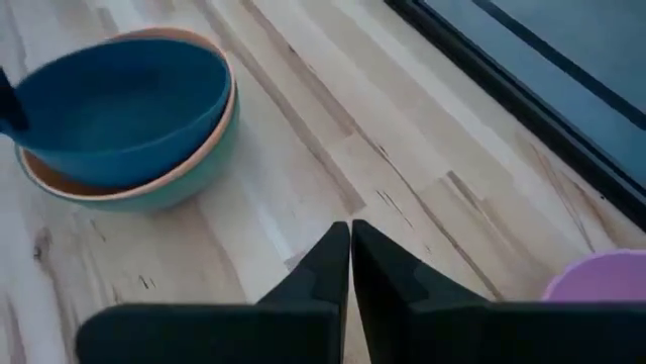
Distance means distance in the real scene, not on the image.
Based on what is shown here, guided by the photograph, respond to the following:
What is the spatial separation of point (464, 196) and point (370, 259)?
243 mm

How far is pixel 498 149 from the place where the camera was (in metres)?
0.32

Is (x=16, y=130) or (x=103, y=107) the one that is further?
(x=103, y=107)

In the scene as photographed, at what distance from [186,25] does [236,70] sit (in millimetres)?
102

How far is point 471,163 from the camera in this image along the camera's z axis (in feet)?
1.01

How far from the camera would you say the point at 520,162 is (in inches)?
12.13

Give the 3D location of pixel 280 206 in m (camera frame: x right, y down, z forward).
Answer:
(-0.037, 0.022, 0.291)

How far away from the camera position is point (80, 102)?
26.6cm

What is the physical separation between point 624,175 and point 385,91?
0.23m

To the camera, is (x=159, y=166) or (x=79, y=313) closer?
(x=159, y=166)

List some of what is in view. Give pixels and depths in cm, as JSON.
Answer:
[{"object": "orange bowl", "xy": [120, 187], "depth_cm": 22.8}]

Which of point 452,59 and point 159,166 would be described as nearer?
point 159,166

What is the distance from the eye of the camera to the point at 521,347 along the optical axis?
0.117 feet

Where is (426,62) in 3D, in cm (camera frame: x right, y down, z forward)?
(11.7, -13.4, 36.7)

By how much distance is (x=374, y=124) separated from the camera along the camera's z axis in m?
0.33

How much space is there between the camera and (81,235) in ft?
0.92

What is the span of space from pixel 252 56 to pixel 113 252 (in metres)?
0.25

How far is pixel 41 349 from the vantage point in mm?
241
